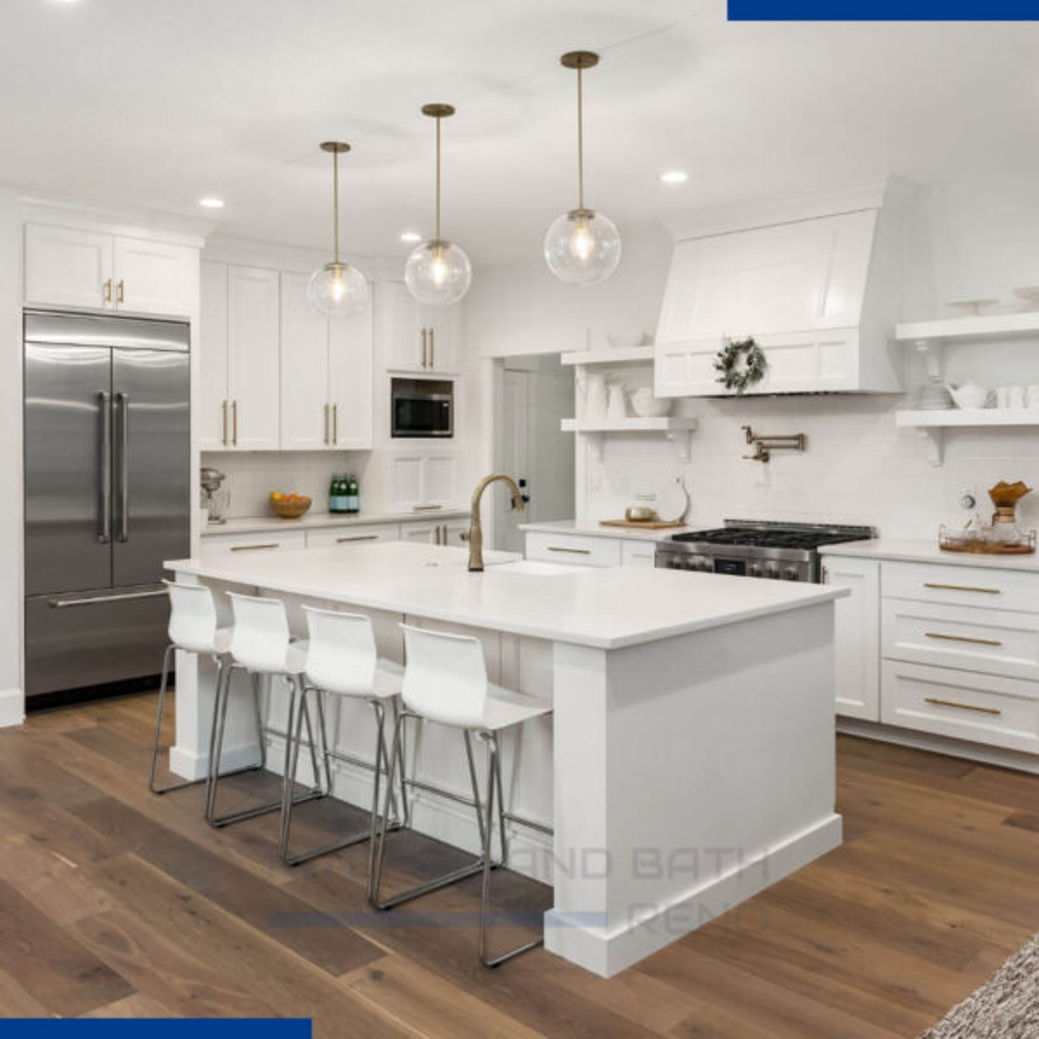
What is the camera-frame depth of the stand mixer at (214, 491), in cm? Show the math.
Edges: (214, 468), (214, 523)
Physical span parallel to the image plane: about 34.1 cm
Span in pixels = 523 - 468 = 55 px
Focal length: about 1040 px
Distance = focal length * physical span / span in pixels = 1040 * 34.1 / 55 = 644.8 cm
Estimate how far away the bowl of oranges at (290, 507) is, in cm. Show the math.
Edges: (268, 503), (310, 507)
Physical span parallel to the image plane: about 26.9 cm
Span in pixels = sqrt((310 - 268)^2 + (507 - 503)^2) = 42 px
Distance = focal length * physical span / span in pixels = 1040 * 26.9 / 42 = 666.1 cm
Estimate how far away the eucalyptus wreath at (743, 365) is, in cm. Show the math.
Edges: (740, 339), (740, 394)
Physical span parallel to the image plane: about 28.1 cm
Span in pixels = 394 - 339 = 55 px
Distance = focal length * physical span / span in pixels = 1040 * 28.1 / 55 = 531.3 cm
